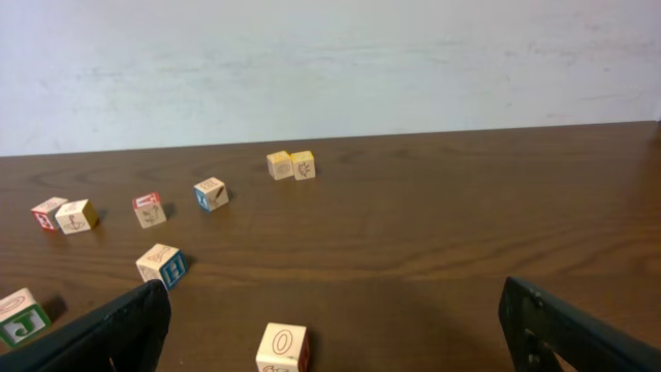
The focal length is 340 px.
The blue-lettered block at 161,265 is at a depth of 31.3 centimeters.
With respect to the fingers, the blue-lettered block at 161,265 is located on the left.
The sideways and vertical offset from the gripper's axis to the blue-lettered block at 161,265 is 15.7 centimeters left and 12.7 centimeters down.
